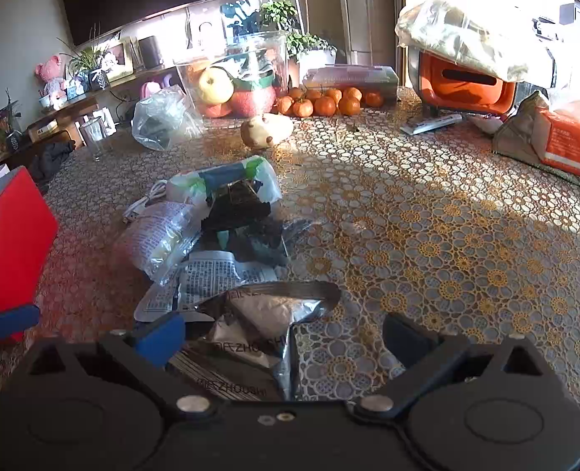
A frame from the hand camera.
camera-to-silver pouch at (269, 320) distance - 17 centimeters
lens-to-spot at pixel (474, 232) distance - 27 centimeters
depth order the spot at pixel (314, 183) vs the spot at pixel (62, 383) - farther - the spot at pixel (314, 183)
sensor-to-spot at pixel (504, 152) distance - 37 centimeters
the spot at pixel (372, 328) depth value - 21 centimeters
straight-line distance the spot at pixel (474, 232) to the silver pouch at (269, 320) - 22 centimeters
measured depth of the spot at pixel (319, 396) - 18 centimeters
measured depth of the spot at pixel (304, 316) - 18 centimeters
